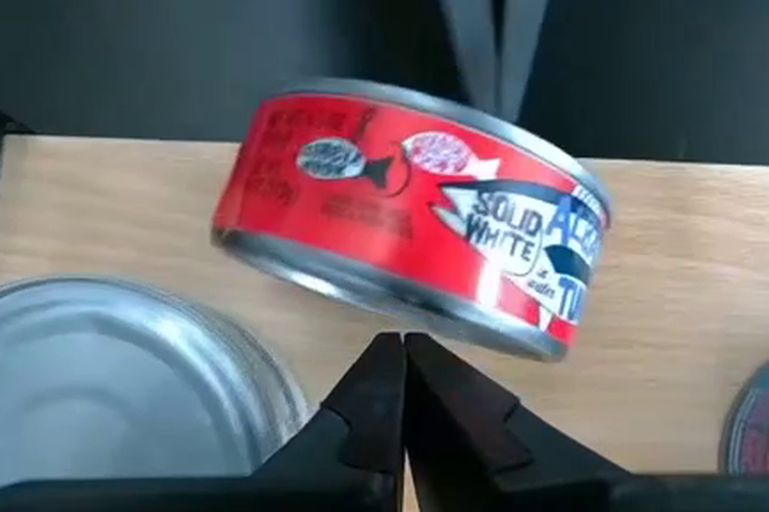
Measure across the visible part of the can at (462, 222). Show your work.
Physical span ≈ 6.7 cm
Edge pixels: (241, 148), (593, 267)
Span in the image = sqrt((593 - 241)^2 + (267 - 148)^2) = 372 px
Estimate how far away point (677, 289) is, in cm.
16.8
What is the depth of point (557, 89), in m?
0.209
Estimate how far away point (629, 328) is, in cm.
16.7
